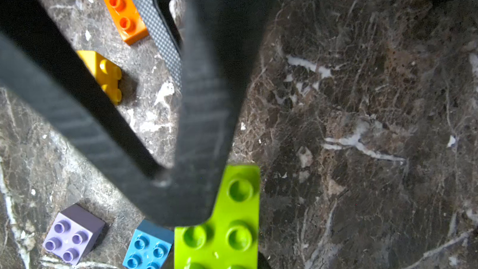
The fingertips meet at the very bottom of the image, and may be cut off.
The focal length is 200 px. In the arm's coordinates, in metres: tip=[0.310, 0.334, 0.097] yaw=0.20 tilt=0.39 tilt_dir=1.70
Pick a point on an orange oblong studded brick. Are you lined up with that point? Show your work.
Orange oblong studded brick: pixel (129, 24)
Going straight down, the gripper lands at: (212, 262)
Gap right in the image ≈ -0.062 m
Gap up in the image ≈ 0.132 m
Image right, in the arm's axes = (cos(yaw), sin(yaw)) = (cos(0.20), sin(0.20)) = (0.980, 0.199)
Image up, in the arm's axes = (-sin(yaw), cos(yaw)) = (-0.199, 0.980)
Move = gap right · image right + gap up · image up = -0.062 · (0.980, 0.199) + 0.132 · (-0.199, 0.980) = (-0.087, 0.117) m
Goal = tip + move = (0.310, 0.334) + (-0.087, 0.117) = (0.223, 0.451) m
Length of the move = √((-0.087)² + 0.117²) = 0.146 m
Lined up (within 0.02 m)? 0.146 ≥ 0.02, so no
